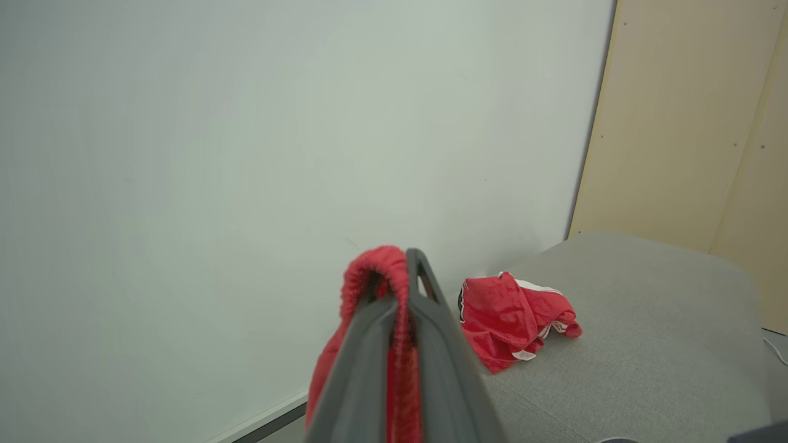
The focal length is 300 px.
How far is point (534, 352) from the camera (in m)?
0.491
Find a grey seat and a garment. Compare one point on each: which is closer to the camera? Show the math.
Grey seat: at (655, 380), depth ≈ 44.1 cm
Garment: at (513, 309), depth ≈ 50.2 cm
Depths: 44.1 < 50.2
Closer to the camera: grey seat
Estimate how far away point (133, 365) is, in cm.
48.0
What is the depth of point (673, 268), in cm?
78.8
